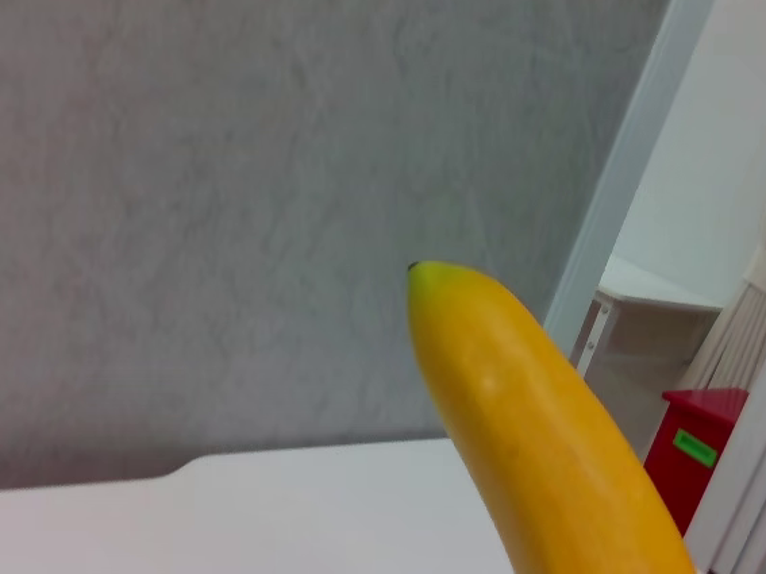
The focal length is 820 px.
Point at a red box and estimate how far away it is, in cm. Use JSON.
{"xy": [700, 418], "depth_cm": 153.9}
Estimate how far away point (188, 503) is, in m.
0.588
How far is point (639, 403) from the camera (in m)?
1.947
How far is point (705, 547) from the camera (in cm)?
147.8
